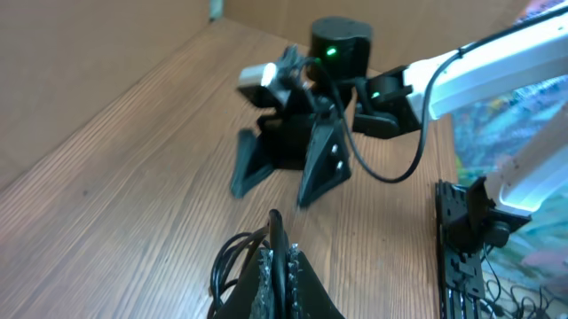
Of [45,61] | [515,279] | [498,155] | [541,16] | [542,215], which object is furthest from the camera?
[515,279]

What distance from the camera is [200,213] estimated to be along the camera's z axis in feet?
1.675

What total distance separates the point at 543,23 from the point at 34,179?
72.9cm

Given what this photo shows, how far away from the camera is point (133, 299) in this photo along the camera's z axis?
0.408 metres

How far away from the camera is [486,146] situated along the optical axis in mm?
1042

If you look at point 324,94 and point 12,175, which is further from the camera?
point 12,175

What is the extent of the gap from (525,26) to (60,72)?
0.660m

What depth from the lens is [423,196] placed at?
2.088 ft

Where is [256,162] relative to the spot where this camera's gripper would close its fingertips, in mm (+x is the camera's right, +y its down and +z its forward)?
(-32, -31, 233)

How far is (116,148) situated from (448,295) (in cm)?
66.2

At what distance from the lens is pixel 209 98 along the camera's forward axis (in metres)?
0.706

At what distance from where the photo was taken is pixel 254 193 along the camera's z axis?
0.559m

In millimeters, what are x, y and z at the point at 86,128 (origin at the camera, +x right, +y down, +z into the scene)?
(-403, -65, 582)

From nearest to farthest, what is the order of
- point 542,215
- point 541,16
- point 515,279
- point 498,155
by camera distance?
1. point 541,16
2. point 498,155
3. point 542,215
4. point 515,279

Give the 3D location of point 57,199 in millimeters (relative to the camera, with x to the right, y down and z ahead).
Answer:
(-381, 67, 477)

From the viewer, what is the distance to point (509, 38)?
28.1 cm

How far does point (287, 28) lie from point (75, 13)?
23.81 inches

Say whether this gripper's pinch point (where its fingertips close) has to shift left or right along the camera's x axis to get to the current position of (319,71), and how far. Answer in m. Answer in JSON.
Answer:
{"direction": "right", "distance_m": 0.040}

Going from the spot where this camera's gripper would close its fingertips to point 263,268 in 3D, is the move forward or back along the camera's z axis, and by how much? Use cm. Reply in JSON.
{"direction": "back", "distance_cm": 2.0}

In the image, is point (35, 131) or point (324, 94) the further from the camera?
point (35, 131)

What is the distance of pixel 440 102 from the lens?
12.78 inches

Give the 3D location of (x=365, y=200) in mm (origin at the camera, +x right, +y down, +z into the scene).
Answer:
(167, 85, 598)

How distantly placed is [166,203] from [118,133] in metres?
0.201

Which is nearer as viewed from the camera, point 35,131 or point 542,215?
point 35,131

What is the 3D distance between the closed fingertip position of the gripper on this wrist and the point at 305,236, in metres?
0.441

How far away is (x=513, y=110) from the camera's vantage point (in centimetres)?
92.4

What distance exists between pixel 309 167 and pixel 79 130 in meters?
0.541
